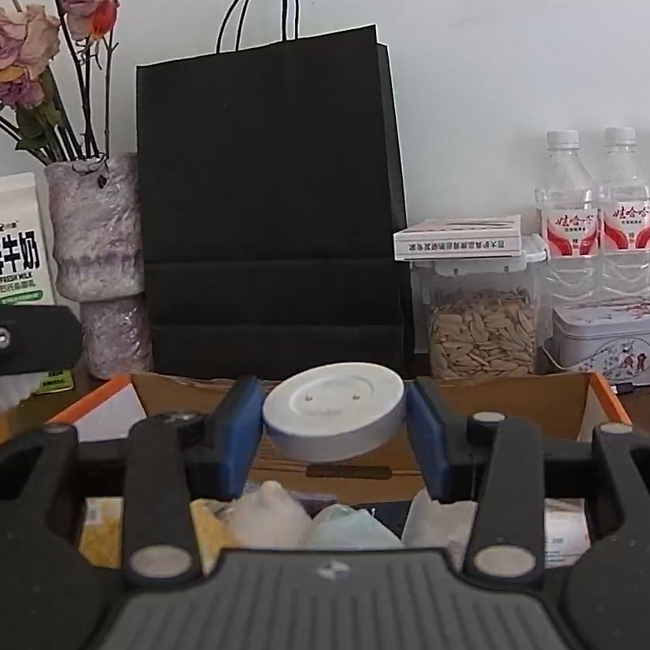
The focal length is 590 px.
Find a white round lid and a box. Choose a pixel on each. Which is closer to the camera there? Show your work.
White round lid: at (341, 410), depth ≈ 12.5 cm
Box: at (481, 307), depth ≈ 49.6 cm
Comparison: 12.5 < 49.6
Closer: white round lid
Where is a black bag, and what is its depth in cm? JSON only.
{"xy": [271, 182], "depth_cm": 52.3}
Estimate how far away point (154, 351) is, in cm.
57.6
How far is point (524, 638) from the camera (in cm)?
4.4
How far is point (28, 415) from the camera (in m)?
0.50
